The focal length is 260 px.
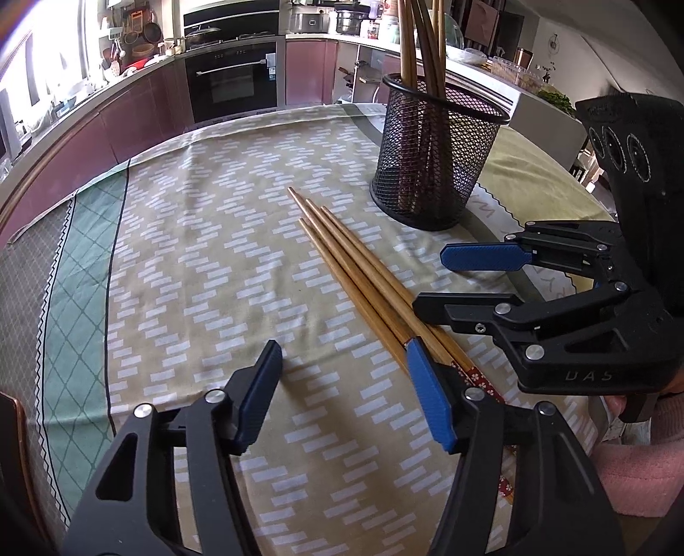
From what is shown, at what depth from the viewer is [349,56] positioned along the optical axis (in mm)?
1336

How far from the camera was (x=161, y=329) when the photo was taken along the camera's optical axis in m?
0.123

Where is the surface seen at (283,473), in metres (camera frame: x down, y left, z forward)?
(0.087, 0.027, 0.091)

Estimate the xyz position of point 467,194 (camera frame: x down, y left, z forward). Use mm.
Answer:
(-62, -93, 175)

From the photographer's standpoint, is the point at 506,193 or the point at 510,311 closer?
the point at 510,311

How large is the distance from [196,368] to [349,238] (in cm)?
12.2

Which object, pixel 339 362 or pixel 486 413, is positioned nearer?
pixel 486 413

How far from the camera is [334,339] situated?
0.133m

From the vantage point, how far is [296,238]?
17.1cm

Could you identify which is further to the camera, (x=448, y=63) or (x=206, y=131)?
(x=448, y=63)

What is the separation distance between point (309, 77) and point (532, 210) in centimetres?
229.1

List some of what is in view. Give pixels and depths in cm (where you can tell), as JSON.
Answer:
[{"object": "black mesh holder", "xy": [431, 157]}, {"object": "loose chopsticks", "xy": [359, 273], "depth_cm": 15.4}, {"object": "table", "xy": [180, 273], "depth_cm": 14.6}]

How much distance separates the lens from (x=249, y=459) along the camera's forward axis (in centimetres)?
9.3

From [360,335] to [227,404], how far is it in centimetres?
8.0

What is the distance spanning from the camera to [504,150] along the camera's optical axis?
0.310 metres

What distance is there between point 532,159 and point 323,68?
217.3 centimetres

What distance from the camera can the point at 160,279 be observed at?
0.142 metres

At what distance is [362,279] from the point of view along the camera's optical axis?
0.151m
